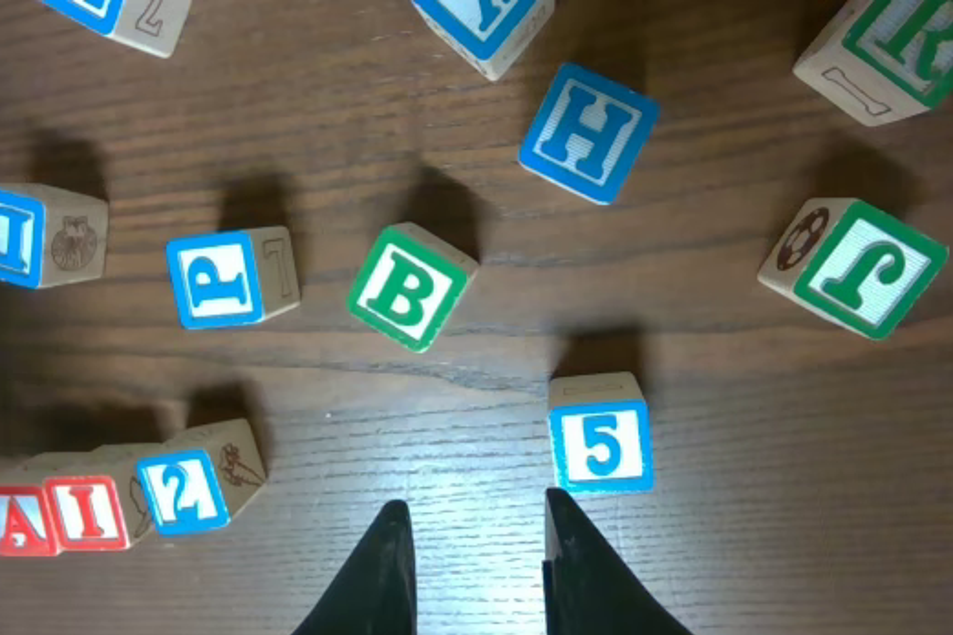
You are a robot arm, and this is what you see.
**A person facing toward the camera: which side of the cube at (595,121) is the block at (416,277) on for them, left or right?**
right

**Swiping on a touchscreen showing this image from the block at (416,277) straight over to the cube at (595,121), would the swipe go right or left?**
right

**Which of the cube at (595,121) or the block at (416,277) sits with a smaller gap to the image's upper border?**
the cube

